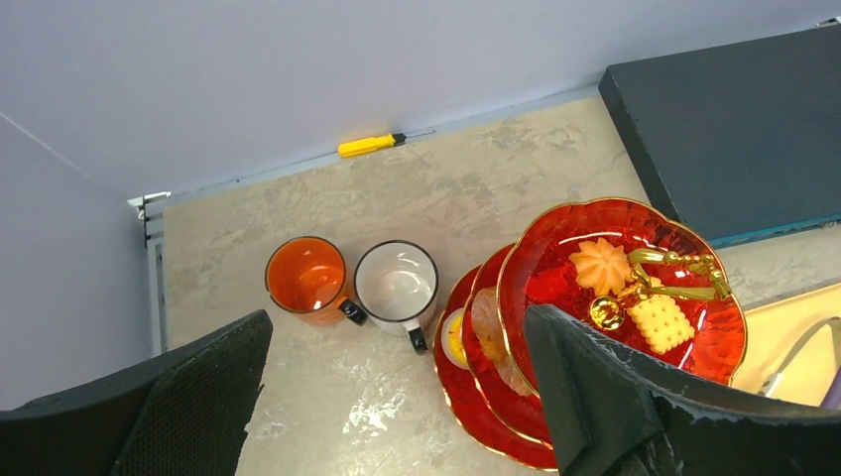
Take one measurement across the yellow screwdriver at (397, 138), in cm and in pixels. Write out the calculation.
Physical size ≈ 14.5 cm
Endpoints: (338, 152), (434, 130)
Size in the image = √((434 - 338)² + (152 - 130)²) = 98 px
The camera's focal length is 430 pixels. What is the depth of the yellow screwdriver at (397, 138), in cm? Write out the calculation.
Depth = focal length × physical size / size in the image = 430 × 14.5 / 98 = 63.6 cm
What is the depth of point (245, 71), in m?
0.477
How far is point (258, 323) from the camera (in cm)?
13.5
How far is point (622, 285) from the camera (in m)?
0.292
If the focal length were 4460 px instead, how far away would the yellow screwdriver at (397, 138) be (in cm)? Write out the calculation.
Depth = focal length × physical size / size in the image = 4460 × 14.5 / 98 = 659.9 cm
